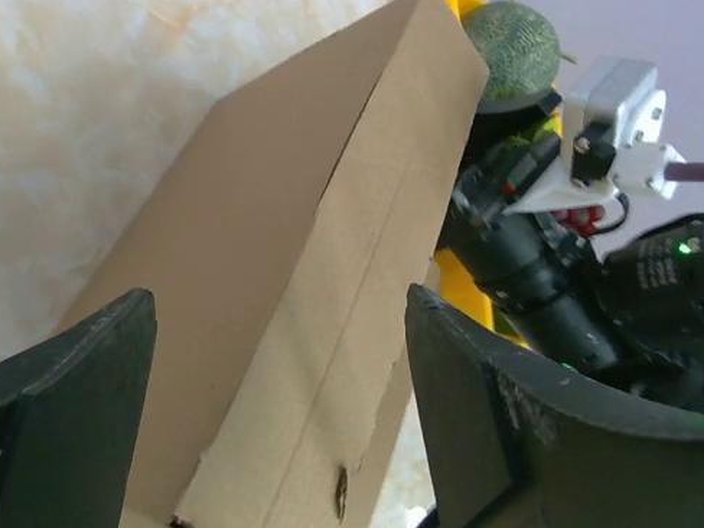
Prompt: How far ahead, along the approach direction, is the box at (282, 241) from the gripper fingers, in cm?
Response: 4.6 centimetres

